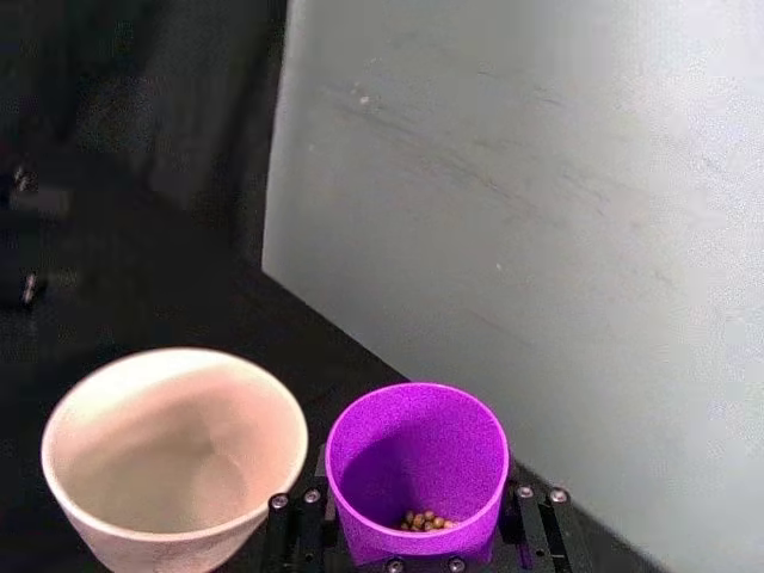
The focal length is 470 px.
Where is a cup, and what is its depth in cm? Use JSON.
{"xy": [171, 447], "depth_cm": 31.5}
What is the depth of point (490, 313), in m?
0.737
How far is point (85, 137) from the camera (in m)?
0.757
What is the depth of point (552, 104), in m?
0.616
